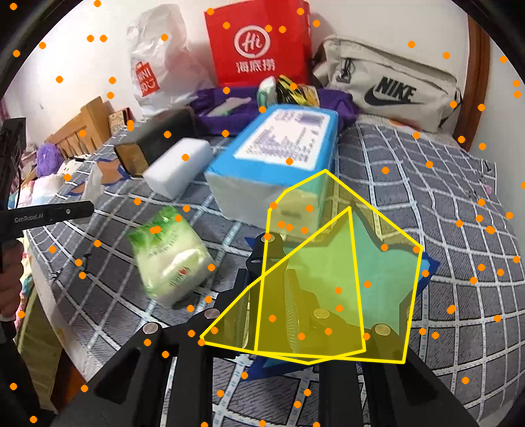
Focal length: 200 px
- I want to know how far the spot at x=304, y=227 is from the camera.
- It's about 15.6 centimeters away.
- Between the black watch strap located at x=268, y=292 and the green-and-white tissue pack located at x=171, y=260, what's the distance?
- Close to 7.5 centimeters.
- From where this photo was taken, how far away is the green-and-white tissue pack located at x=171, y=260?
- 13.2 centimeters or so.
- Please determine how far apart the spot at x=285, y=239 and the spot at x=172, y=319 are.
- Straight line: 11.3 centimeters.
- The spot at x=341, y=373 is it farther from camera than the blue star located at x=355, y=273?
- No.
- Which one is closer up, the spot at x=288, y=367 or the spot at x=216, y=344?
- That would be the spot at x=216, y=344.
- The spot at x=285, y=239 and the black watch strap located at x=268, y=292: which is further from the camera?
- That's the spot at x=285, y=239.
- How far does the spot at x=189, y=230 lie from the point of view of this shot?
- Approximately 15.1 centimeters.
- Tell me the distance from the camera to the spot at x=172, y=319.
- Maybe 13.1 centimeters.
